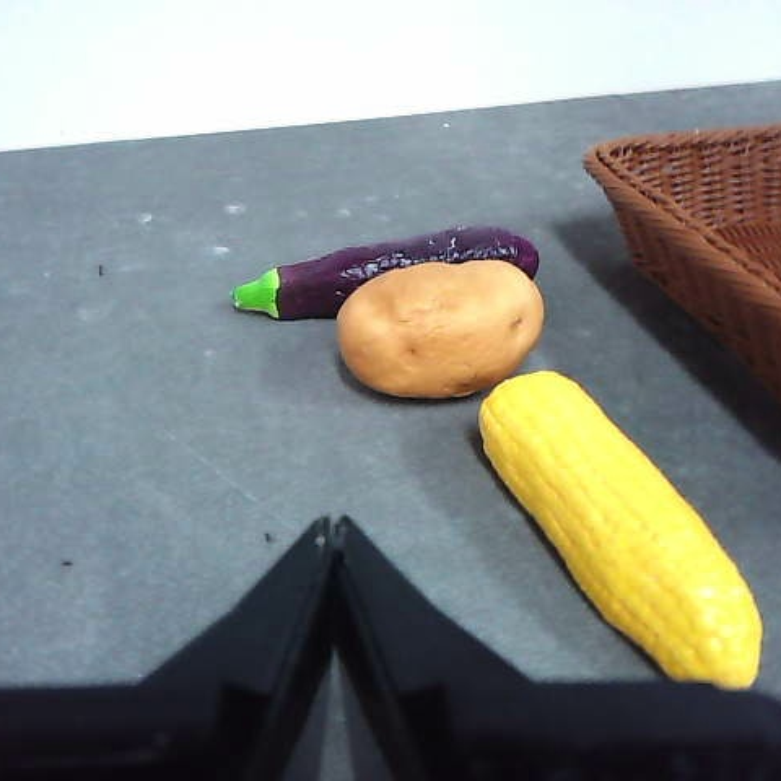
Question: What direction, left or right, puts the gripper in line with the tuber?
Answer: Right

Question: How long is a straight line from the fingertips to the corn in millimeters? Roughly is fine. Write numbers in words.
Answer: One hundred thirty-five millimetres

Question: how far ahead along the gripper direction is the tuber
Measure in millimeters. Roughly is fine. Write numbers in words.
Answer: One hundred eighty-six millimetres

